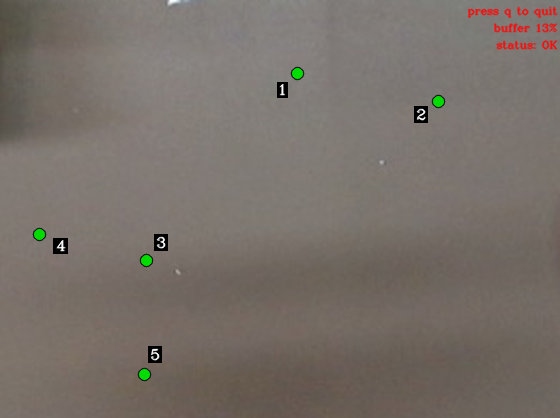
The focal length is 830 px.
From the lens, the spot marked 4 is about 55.4 cm away.
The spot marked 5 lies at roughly 56.4 cm from the camera.
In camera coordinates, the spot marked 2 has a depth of 53.4 cm.
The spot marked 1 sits 53.5 cm from the camera.
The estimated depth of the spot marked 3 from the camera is 55.4 cm.
